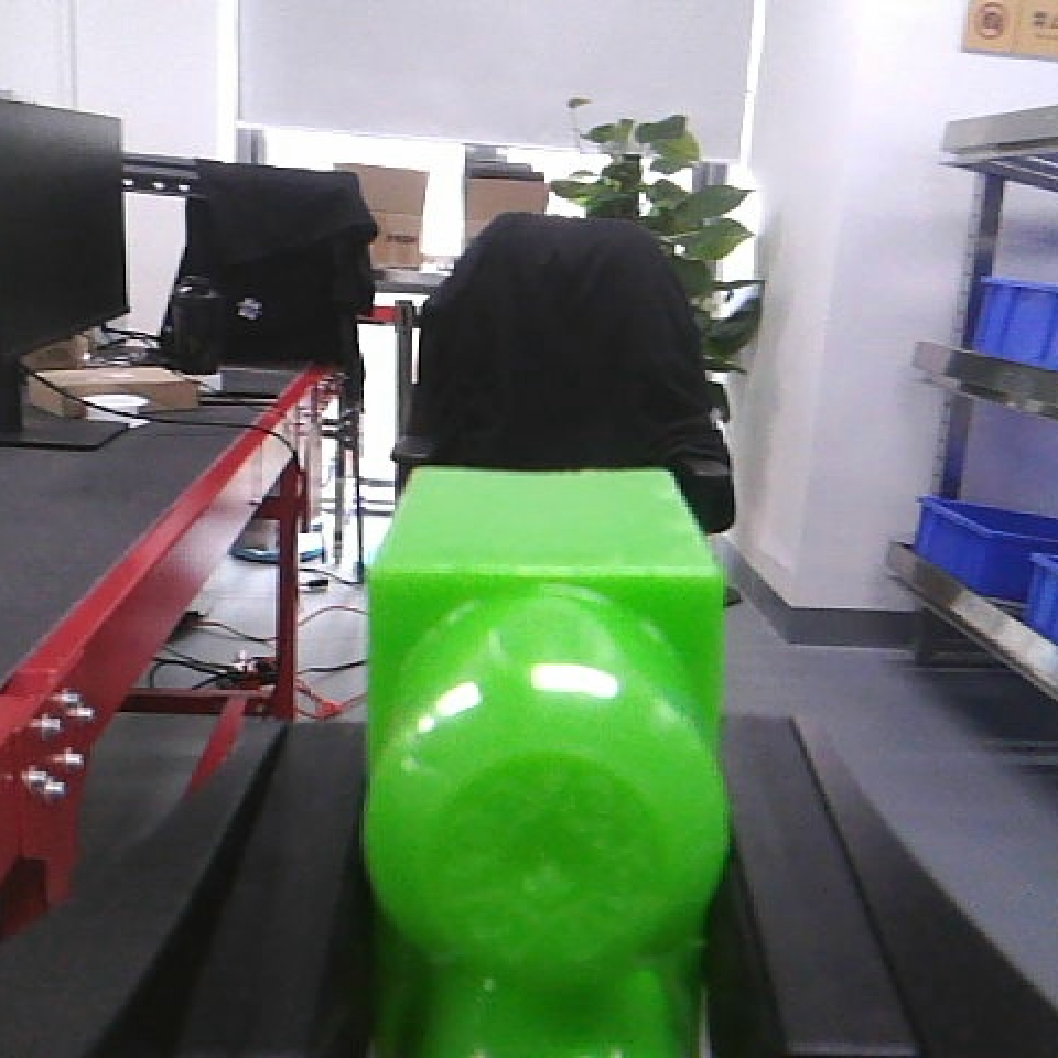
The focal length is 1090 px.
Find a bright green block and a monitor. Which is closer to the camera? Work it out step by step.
Bright green block: at (547, 816), depth ~ 8.2 cm
Monitor: at (47, 164), depth ~ 146.9 cm
Compare the depths: 8.2 < 146.9
Closer to the camera: bright green block
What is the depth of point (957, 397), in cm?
284.3
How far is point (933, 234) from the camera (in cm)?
280.6
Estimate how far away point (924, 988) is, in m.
0.076
